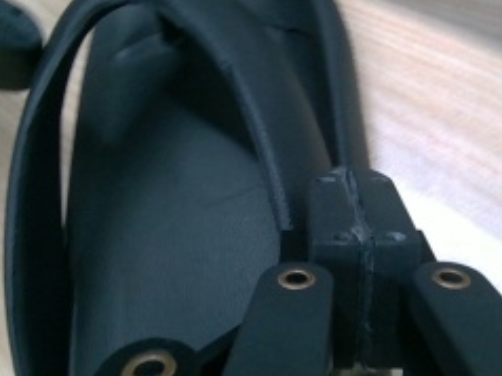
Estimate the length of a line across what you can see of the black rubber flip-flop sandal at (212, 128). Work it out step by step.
Actual size ≈ 14.0 cm
Edge pixels: (6, 243), (349, 52)
Size in pixels = √((349 - 6)² + (243 - 52)²) = 393 px
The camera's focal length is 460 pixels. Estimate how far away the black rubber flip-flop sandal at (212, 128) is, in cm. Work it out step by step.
Depth = focal length × actual size / size in pixels = 460 × 14.0 / 393 = 16.4 cm
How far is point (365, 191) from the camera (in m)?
0.10
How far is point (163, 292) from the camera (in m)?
0.16
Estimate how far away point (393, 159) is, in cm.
16.6
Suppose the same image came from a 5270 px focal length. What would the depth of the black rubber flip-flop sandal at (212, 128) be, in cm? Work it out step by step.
Depth = focal length × actual size / size in pixels = 5270 × 14.0 / 393 = 187.7 cm
